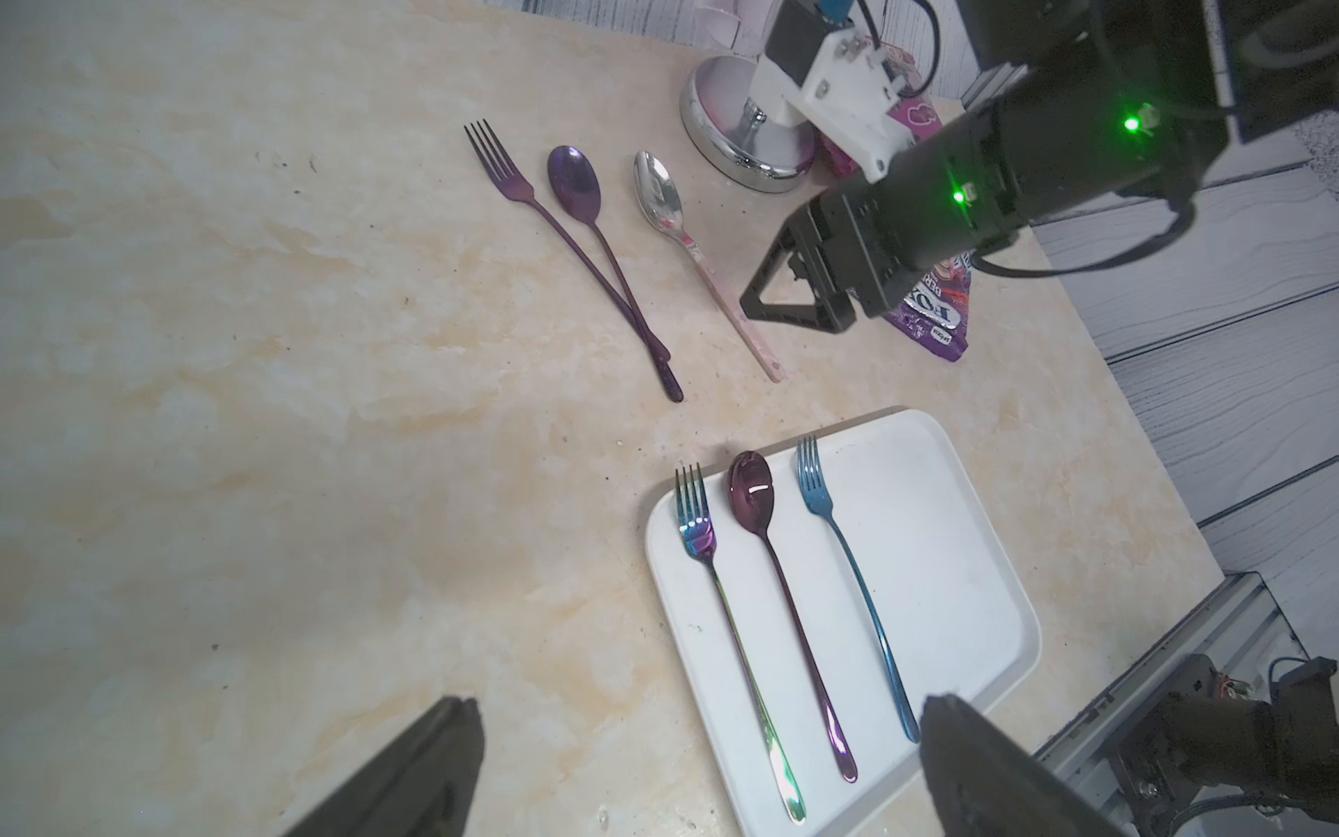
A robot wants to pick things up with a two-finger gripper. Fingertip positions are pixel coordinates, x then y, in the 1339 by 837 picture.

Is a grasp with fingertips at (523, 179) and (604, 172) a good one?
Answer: Yes

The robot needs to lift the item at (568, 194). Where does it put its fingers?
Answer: [[531, 175], [610, 212]]

